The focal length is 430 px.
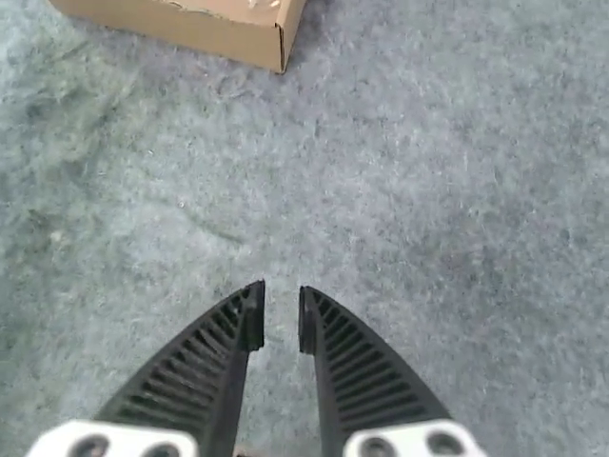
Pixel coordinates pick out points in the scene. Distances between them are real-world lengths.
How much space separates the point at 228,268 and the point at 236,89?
4.58 inches

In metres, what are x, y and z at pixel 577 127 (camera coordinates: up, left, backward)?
(0.066, -0.170, -0.278)

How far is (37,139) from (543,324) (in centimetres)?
33.8

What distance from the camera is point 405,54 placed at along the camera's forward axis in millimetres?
283

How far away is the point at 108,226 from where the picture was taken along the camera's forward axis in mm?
267

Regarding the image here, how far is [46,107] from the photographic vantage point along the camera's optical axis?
0.28 m

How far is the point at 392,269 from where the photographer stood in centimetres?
26.6

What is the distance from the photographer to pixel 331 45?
0.932 ft

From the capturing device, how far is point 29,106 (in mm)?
281

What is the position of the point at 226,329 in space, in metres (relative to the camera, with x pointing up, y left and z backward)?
(-0.027, 0.023, -0.113)

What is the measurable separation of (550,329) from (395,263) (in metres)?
0.10

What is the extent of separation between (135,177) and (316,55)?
0.462 feet

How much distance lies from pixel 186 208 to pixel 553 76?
0.25m

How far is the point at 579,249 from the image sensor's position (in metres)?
0.27

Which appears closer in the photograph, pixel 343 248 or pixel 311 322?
pixel 311 322

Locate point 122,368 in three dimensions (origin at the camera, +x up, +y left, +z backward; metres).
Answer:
(-0.083, 0.113, -0.255)

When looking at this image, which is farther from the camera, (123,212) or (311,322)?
(123,212)

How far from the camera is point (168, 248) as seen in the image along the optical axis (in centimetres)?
26.6

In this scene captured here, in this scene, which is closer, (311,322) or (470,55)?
(311,322)

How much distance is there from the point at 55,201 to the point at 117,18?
0.396 feet

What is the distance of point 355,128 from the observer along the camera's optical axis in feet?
0.91
